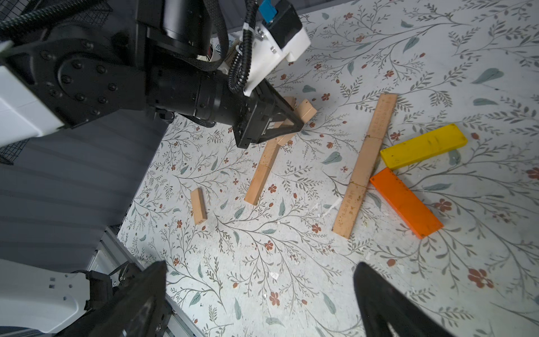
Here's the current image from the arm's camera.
[request] Planning a pinch grasp on the yellow block near column 444, row 139: how wide is it? Answer in cm. Format: JSON
[reply] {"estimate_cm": 3.1}
[request] Ignore everything else; how wide is the orange block near column 418, row 216? Answer in cm. Format: JSON
[reply] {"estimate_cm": 3.1}
[request] What's the depth to the orange block near column 418, row 216? Answer in cm. Format: JSON
[reply] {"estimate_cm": 23.8}
